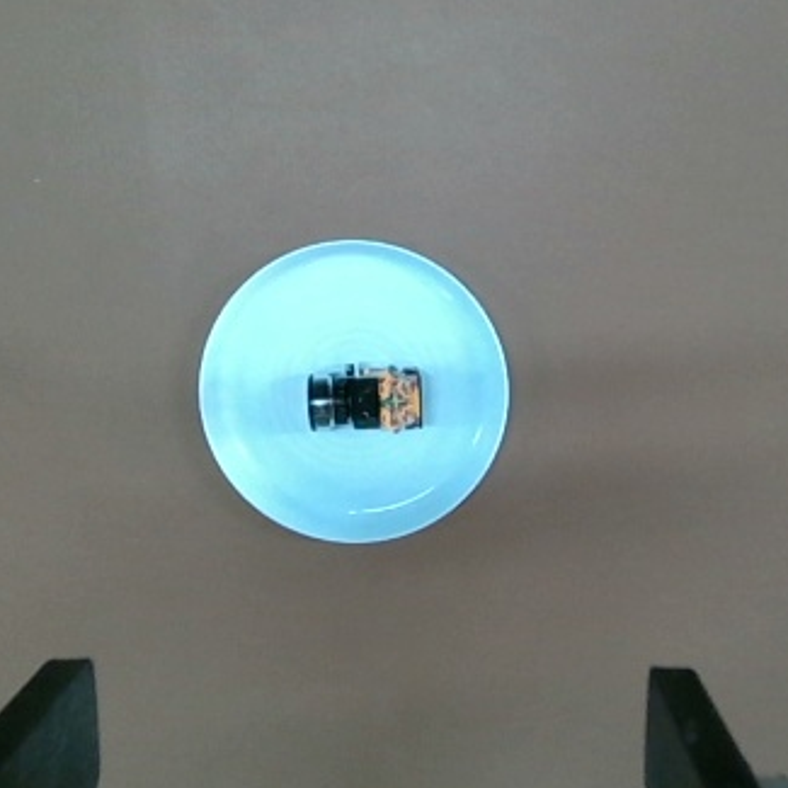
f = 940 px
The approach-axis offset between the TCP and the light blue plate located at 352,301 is 16.1 in.
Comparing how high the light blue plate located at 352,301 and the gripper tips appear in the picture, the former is higher.
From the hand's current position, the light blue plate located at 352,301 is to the left.
